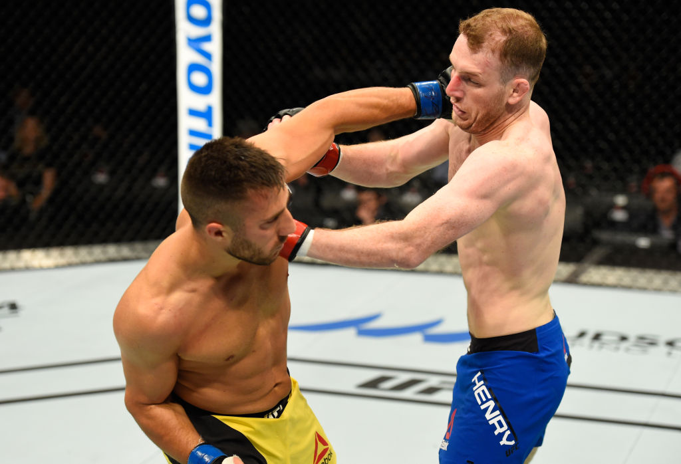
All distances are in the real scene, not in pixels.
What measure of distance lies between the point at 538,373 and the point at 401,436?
98 centimetres

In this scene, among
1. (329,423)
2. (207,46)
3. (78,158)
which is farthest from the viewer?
(78,158)

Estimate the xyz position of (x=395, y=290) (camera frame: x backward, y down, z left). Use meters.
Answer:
(-4.16, 0.34, -0.32)

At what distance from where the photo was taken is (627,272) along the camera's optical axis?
14.5ft

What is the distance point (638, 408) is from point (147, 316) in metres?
2.09

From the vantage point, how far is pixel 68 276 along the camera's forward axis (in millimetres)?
4430

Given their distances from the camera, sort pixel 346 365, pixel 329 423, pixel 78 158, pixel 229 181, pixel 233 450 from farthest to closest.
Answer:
pixel 78 158 → pixel 346 365 → pixel 329 423 → pixel 233 450 → pixel 229 181

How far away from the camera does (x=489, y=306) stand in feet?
5.51

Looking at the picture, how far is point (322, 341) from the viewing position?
11.1 feet

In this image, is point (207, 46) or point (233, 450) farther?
point (207, 46)

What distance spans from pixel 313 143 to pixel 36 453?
159cm

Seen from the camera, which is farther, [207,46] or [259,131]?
[259,131]

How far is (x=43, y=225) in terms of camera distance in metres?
5.52

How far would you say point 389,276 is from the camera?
4453 mm

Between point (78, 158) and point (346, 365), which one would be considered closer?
point (346, 365)

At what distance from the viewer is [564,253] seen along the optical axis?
4957 mm

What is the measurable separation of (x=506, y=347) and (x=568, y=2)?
4647mm

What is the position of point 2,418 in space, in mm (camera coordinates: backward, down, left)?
(-2678, 695, 1259)

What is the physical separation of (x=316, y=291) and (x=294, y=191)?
1469 mm

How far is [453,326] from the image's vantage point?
11.6ft

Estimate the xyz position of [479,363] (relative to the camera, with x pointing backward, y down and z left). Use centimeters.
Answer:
(-169, 31, -33)

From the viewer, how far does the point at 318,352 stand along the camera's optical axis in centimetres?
325

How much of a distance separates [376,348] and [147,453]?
1.20 meters
